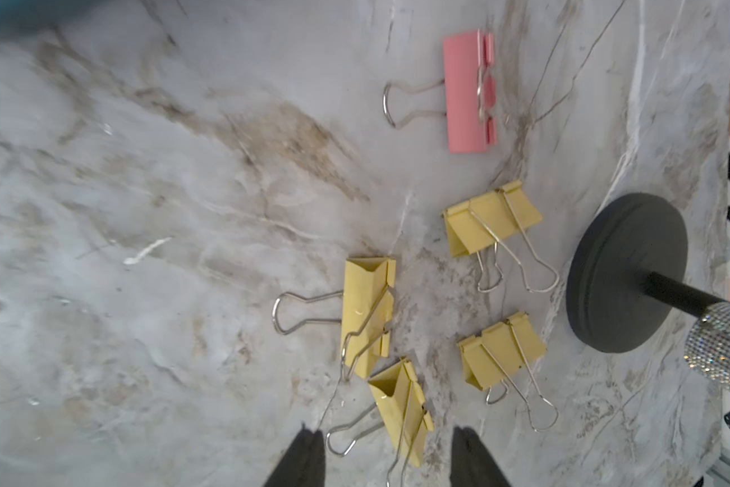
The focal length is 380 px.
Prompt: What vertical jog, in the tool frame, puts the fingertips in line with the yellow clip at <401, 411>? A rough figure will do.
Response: down 3 inches

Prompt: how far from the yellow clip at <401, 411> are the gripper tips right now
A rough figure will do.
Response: around 4 inches

